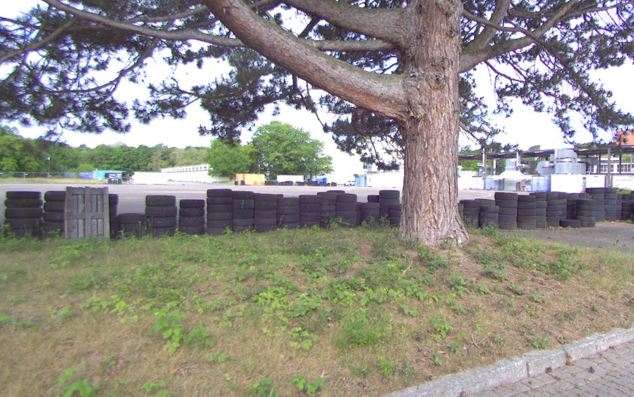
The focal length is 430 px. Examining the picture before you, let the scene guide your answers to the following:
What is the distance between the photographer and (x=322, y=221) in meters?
12.6

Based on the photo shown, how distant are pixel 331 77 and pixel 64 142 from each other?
4891 millimetres

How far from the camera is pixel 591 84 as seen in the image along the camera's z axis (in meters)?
9.73

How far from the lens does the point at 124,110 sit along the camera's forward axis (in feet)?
31.6

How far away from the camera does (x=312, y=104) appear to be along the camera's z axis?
41.4 feet

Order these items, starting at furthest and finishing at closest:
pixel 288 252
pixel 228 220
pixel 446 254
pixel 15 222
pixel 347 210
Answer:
pixel 347 210, pixel 228 220, pixel 15 222, pixel 288 252, pixel 446 254

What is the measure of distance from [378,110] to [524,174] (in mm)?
72213

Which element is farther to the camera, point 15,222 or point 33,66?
point 15,222

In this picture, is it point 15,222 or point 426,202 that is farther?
point 15,222

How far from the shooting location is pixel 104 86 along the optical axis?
8.83 meters

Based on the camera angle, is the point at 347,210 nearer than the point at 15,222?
No

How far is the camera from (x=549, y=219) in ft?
46.7

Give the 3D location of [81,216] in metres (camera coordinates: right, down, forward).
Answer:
(-4.87, 0.35, 9.45)

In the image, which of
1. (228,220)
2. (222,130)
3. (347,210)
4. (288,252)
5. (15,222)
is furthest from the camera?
(347,210)

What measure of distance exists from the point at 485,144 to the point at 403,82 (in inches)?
178

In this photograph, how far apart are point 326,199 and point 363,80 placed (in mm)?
6293

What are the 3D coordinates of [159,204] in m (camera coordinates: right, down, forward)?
(-3.66, 0.11, 10.40)

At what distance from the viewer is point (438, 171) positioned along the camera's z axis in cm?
654

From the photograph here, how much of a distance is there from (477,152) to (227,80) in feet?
19.7

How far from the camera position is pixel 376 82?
21.6 feet

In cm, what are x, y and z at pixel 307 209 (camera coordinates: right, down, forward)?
(-24, 30, 1214)

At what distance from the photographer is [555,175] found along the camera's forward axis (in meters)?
63.5

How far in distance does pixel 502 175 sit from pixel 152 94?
7658 cm
